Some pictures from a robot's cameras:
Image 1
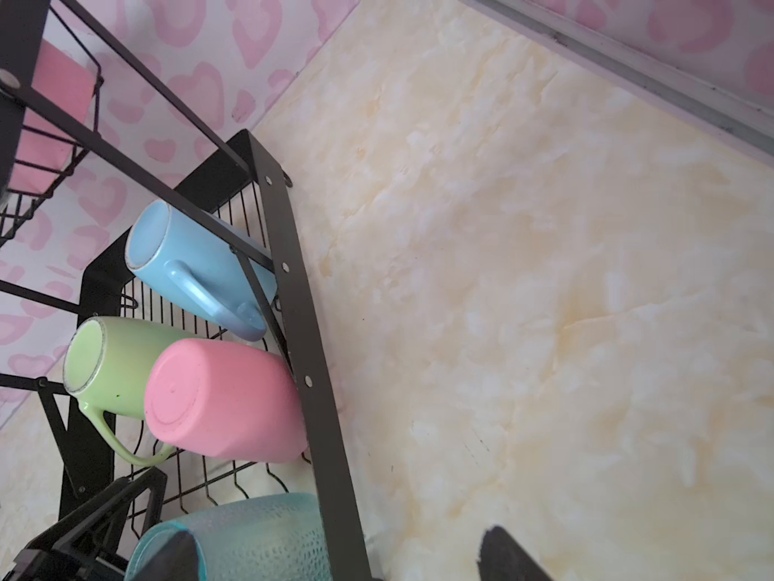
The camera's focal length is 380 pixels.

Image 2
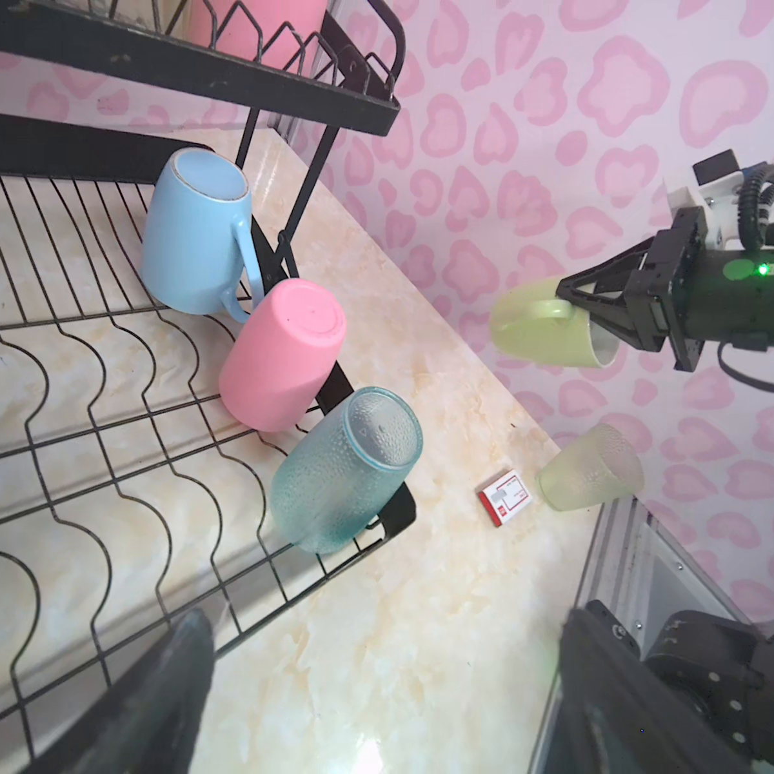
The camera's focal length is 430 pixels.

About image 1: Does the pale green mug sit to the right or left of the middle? left
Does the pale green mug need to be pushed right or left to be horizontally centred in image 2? left
